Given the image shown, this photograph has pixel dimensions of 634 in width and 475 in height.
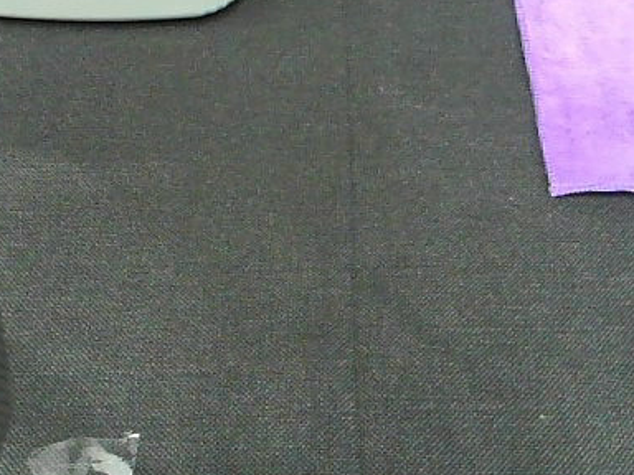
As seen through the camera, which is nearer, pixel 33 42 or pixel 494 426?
pixel 494 426

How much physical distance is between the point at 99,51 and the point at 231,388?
18.8cm

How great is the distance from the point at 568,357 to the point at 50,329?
0.194 meters

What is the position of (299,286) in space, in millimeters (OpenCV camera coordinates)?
(-7, 19, 327)

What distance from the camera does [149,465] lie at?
0.290 metres

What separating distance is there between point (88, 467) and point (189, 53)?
19.8cm

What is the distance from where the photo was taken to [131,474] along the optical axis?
28.8 centimetres

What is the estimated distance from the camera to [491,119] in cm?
37.4

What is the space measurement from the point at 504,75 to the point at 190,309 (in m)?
0.188

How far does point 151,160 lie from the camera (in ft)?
1.180

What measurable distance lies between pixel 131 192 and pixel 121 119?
0.139 feet

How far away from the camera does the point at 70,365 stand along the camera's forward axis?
0.309 meters

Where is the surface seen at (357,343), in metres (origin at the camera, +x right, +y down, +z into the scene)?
(0.015, 0.040, 0.313)

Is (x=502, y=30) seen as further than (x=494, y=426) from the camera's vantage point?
Yes

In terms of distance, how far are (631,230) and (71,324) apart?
0.228 meters

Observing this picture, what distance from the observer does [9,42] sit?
398 millimetres

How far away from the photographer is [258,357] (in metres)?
0.310

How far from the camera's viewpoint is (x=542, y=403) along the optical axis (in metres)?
0.302

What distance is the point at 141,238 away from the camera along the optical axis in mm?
338

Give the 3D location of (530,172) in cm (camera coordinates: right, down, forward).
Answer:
(9.4, -2.9, 35.7)
